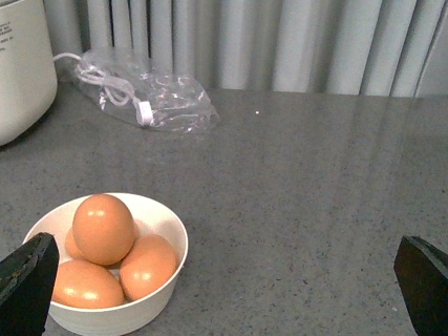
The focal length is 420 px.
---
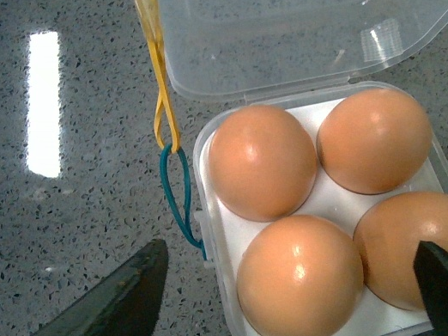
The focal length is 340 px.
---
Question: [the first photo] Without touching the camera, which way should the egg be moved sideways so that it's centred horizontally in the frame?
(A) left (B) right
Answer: (B)

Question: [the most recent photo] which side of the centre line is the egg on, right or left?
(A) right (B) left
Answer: (A)

